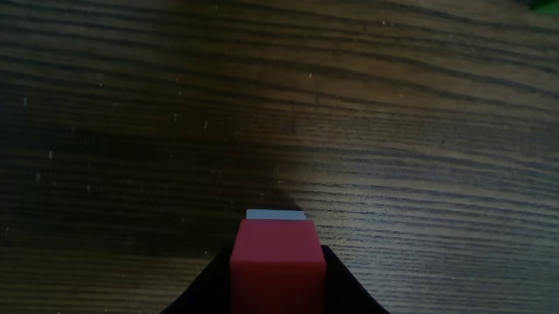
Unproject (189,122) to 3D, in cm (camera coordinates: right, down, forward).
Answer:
(-3.6, -1.5, 12.1)

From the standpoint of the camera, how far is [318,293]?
0.247 feet

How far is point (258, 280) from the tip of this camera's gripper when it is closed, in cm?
2.3

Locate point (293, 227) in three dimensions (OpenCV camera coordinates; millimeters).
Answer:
(7, 23, 94)

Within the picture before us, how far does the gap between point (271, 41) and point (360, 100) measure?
0.05 metres

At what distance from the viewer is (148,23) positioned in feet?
0.38

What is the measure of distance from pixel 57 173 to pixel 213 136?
0.07m

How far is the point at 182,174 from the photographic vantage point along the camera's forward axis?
0.404ft

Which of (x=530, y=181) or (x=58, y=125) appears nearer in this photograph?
(x=58, y=125)

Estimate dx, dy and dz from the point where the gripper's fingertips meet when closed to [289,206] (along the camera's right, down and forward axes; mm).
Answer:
(7, -14, 33)

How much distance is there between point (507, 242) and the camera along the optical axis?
140 millimetres

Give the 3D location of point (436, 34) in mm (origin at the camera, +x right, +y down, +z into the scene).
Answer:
(73, -55, 125)

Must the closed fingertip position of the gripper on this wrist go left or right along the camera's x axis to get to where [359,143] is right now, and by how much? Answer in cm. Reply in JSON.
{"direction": "right", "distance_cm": 3.9}

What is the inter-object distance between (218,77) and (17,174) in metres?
0.09

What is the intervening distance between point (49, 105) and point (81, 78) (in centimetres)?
1.7

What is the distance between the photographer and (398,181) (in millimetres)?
132

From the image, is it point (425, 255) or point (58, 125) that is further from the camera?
point (425, 255)

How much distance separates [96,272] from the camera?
12.6 cm

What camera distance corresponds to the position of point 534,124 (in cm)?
13.4

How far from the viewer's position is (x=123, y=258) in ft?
0.41

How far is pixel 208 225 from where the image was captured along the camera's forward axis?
12.7 centimetres

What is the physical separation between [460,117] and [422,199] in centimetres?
4.2

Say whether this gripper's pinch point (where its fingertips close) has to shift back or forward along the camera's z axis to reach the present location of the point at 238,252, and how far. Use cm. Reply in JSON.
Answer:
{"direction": "back", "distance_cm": 1.8}
